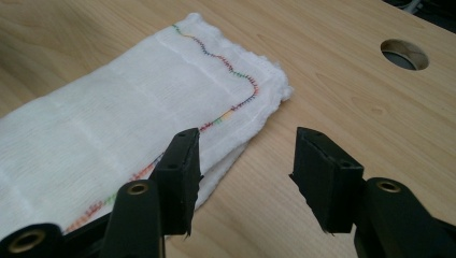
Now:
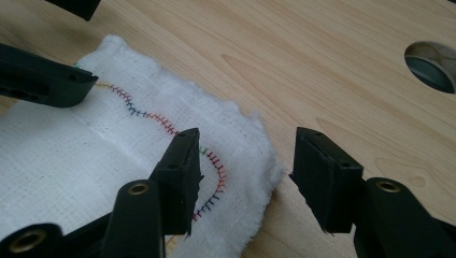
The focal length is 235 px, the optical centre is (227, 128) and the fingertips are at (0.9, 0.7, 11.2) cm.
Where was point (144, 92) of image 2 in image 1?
[212, 44]
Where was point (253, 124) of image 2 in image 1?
[276, 67]
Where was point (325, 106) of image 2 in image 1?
[322, 68]
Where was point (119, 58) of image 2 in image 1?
[199, 25]
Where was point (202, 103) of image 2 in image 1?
[245, 54]
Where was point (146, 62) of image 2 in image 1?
[213, 29]
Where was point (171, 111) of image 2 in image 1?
[228, 54]
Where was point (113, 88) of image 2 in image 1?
[194, 38]
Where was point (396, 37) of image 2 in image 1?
[376, 35]
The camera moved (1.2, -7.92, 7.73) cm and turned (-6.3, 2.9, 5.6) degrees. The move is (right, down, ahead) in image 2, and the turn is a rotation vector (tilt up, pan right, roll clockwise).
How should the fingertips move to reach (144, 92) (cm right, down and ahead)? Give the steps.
In image 1: (212, 44)
Lens distortion: small
With the camera's turn undone = (212, 44) rotated by (6.3, -2.9, -5.6) degrees = (189, 16)
Disparity in y = 16 - 92 = -76 px
Pixels from centre = 16 - 128 = -112 px
Depth = (focal length × move down - pixels from centre × move ahead) / disparity = (235 × (-7.92) - (-112) × 7.73) / (-76) = (-1861.2 - (-865.76)) / (-76) = -995.44 / (-76) = 13.1 cm
Right of the camera = (x - centre x) × depth / focal length = (144 - 227) × 13.1 / 235 = -4.6 cm
Down from the camera = (y - centre y) × depth / focal length = (92 - 128) × 13.1 / 235 = -2.0 cm
From the fingertips = (right, down, depth) - fingertips = (-4.6, -2.0, 13.1) - (0.9, 0.7, 11.2) = (-5.5, -2.7, 1.9) cm
If I closed now, would that point be between the fingertips? no
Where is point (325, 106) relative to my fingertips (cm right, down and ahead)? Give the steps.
In image 1: (322, 68)
Lens distortion: small
With the camera's turn undone = (322, 68) rotated by (6.3, -2.9, -5.6) degrees = (304, 32)
Disparity in y = 32 - 106 = -74 px
Pixels from centre = 32 - 128 = -96 px
Depth = (focal length × move down - pixels from centre × move ahead) / disparity = (235 × (-7.92) - (-96) × 7.73) / (-74) = (-1861.2 - (-742.08)) / (-74) = -1119.12 / (-74) = 15.1 cm
Right of the camera = (x - centre x) × depth / focal length = (325 - 227) × 15.1 / 235 = 6.3 cm
Down from the camera = (y - centre y) × depth / focal length = (106 - 128) × 15.1 / 235 = -1.4 cm
From the fingertips = (right, down, depth) - fingertips = (6.3, -1.4, 15.1) - (0.9, 0.7, 11.2) = (5.4, -2.1, 3.9) cm
If I closed now, would that point be between the fingertips? no
